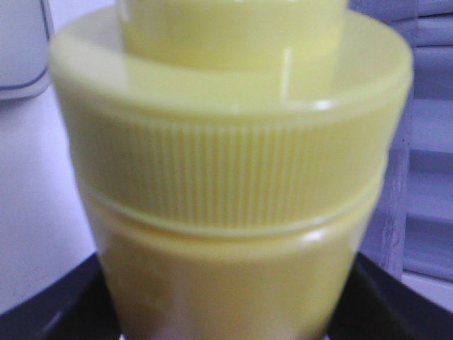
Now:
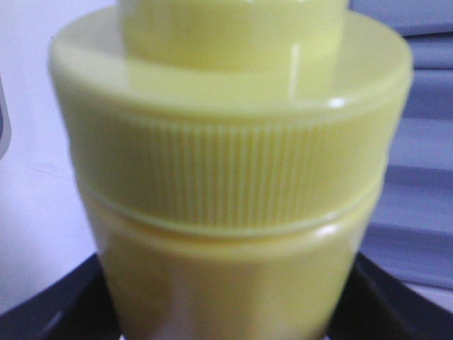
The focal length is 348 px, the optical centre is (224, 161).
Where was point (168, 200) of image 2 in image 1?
moved
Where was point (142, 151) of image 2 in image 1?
moved
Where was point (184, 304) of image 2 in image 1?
on the gripper
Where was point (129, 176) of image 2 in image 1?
moved
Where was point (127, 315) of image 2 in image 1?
on the gripper
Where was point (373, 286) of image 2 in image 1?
on the gripper
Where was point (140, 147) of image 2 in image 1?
moved
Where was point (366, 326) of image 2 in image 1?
on the gripper
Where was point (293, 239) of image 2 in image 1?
moved
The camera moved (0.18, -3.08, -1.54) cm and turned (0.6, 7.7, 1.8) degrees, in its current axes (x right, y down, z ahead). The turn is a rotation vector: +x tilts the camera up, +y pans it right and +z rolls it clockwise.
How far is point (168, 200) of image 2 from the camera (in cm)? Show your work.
In image 1: it moved, so can't triangulate
Depth ~ 4.1 cm
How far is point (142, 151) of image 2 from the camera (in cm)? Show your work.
In image 1: it moved, so can't triangulate
Depth ~ 4.0 cm
